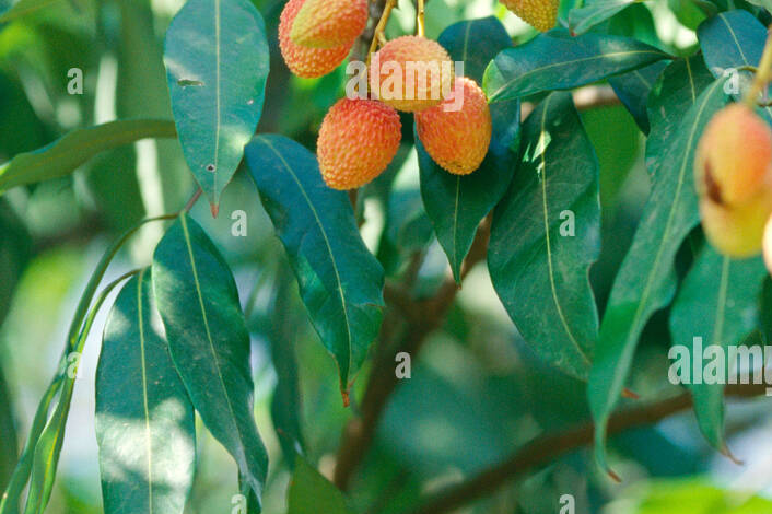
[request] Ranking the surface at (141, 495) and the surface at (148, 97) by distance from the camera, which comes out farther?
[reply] The surface at (148, 97), by depth.
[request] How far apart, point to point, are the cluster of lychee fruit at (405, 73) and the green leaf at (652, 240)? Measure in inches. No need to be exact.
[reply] Approximately 4 in.
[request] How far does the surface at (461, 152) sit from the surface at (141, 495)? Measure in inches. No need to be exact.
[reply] They're about 6 in apart.
